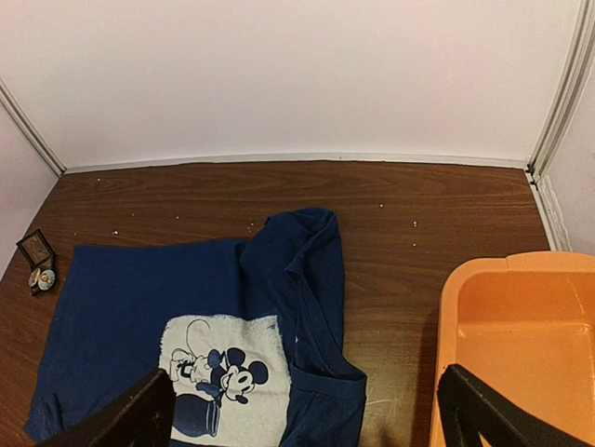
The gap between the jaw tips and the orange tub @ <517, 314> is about 33.5 cm.
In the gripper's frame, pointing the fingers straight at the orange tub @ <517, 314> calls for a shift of 25.3 cm right and 13.6 cm down.
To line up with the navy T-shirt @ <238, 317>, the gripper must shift left.
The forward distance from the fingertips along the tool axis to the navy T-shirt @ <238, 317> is 23.4 cm.
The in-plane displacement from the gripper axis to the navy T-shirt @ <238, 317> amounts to 8.2 cm left and 17.4 cm down.
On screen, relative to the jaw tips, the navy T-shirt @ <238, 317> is higher.
